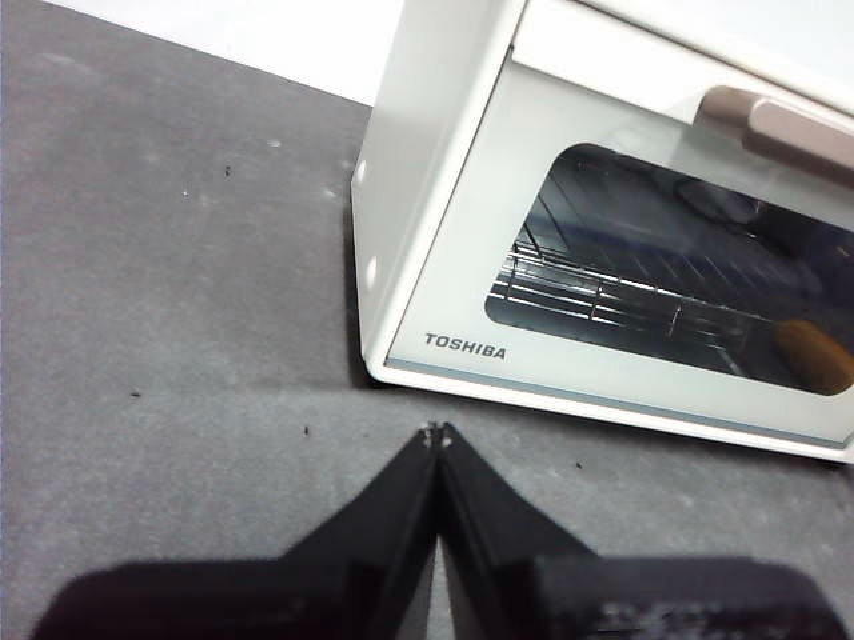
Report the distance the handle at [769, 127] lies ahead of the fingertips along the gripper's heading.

10.5 cm

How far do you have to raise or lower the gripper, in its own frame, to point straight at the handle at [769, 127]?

Up by 6.1 cm

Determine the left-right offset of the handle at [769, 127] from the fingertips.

Right by 10.8 cm

